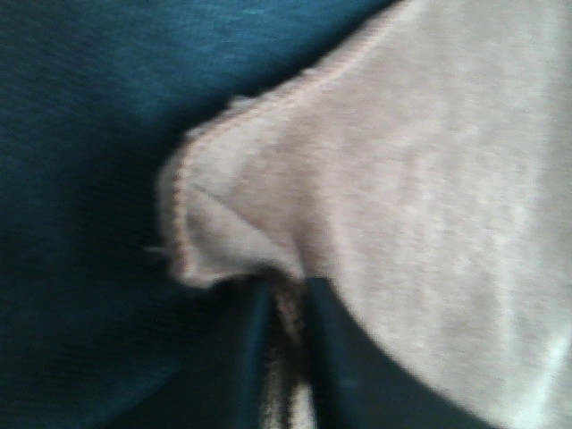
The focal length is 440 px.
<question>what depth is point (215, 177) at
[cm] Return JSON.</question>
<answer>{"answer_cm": 10.2}</answer>
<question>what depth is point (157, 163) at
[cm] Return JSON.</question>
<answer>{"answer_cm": 10.2}</answer>
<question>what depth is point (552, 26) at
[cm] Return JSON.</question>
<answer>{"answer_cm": 17.1}</answer>
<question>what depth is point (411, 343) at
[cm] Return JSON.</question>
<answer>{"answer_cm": 14.6}</answer>
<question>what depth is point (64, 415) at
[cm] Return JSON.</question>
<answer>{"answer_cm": 9.6}</answer>
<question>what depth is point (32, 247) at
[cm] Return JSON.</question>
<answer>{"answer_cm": 9.1}</answer>
